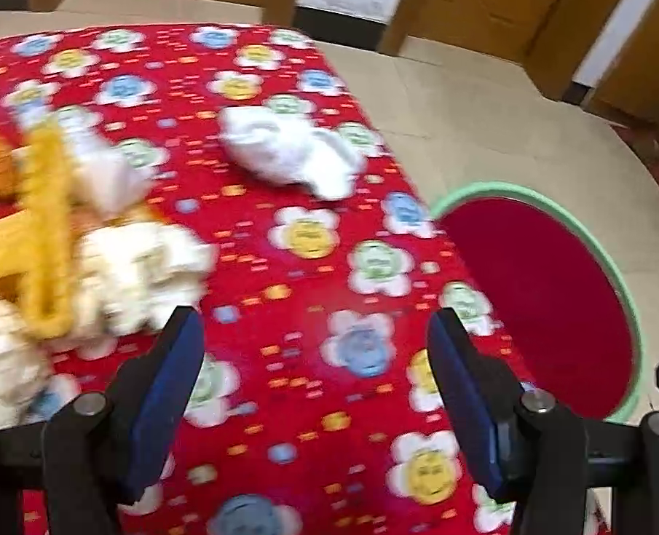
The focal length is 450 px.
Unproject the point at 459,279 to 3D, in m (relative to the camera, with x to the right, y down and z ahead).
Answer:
(0.081, 0.009, 0.272)

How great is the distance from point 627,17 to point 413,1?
1061 millimetres

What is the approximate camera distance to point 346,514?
0.583 feet

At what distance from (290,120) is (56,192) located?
0.483 ft

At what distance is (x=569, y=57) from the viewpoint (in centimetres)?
168.2

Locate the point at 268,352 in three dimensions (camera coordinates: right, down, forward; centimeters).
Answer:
(-2.9, 4.1, 21.2)

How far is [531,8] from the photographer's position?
1669 millimetres

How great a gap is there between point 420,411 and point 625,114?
8.142 feet

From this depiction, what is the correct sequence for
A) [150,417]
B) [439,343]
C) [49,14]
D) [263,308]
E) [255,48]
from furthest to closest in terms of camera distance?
[49,14]
[255,48]
[263,308]
[439,343]
[150,417]

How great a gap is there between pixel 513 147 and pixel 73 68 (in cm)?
150.2

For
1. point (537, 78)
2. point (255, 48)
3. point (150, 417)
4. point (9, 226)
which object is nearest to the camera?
point (150, 417)

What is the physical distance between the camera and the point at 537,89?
186.7 centimetres

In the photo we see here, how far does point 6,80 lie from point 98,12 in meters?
1.363

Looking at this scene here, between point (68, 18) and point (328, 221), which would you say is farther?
point (68, 18)

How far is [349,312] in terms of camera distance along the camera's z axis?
0.778 feet

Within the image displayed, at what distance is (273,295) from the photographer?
0.229 m

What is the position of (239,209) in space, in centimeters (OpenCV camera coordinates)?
(-5.2, -3.3, 25.5)

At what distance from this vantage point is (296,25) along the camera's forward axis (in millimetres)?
1411

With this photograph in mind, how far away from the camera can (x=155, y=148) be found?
0.261m

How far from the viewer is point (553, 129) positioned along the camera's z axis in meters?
1.670

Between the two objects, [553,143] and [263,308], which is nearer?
[263,308]

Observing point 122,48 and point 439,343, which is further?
point 122,48

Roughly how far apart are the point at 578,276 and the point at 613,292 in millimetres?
45
